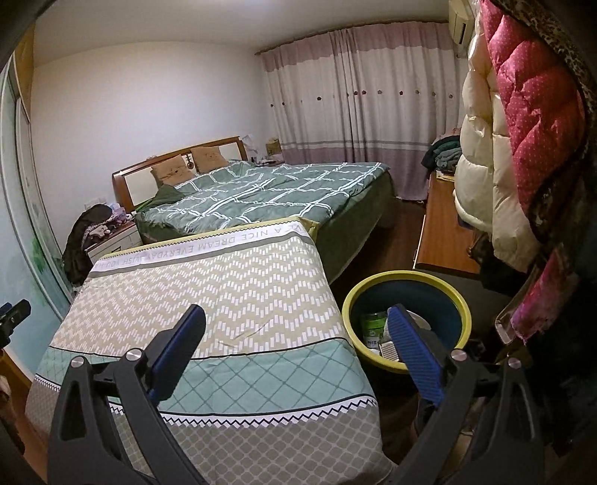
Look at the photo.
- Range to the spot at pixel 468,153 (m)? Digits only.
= 0.33
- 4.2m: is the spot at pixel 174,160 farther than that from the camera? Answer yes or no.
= No.
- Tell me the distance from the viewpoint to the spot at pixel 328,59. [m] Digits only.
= 2.39
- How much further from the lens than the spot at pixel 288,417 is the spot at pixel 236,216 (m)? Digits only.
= 1.05
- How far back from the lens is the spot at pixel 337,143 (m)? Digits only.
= 2.97
